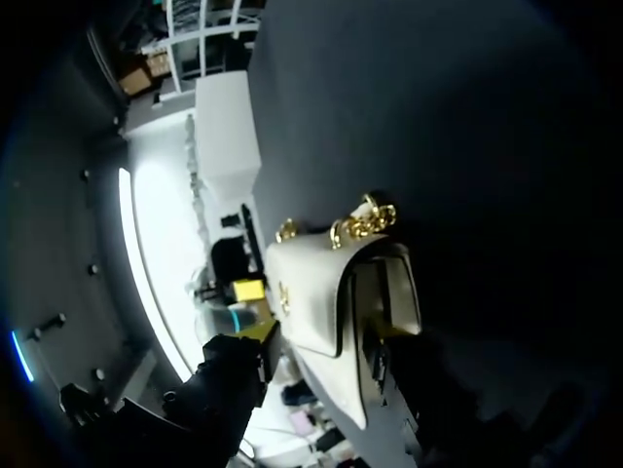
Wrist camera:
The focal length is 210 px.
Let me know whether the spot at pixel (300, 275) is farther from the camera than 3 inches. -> yes
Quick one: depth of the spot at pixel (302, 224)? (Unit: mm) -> 281 millimetres
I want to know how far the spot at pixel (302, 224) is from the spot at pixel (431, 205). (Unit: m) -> 0.206 metres
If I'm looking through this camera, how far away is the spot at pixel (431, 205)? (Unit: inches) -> 3.6 inches
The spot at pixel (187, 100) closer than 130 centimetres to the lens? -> no
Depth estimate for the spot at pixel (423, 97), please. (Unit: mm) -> 72 millimetres
